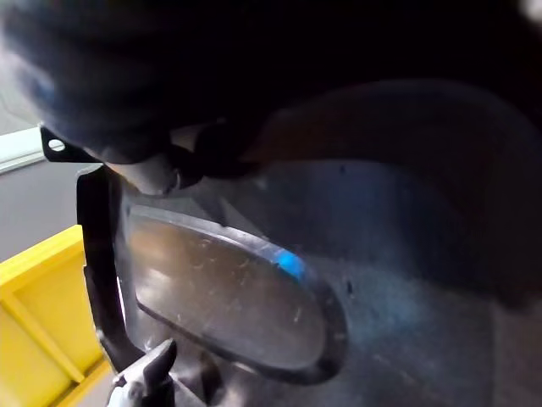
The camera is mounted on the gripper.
At what distance from the camera does the spot at x=474, y=117 appear? (Unit: cm)

Its depth is about 6.1 cm.

How far is it from the spot at x=361, y=325 over to the spot at x=478, y=365? (Unit: cm)

Just about 3.1 cm.

in the picture how much farther away the spot at x=361, y=325 is than the spot at x=438, y=160
(Unit: cm)

About 2.2 cm.

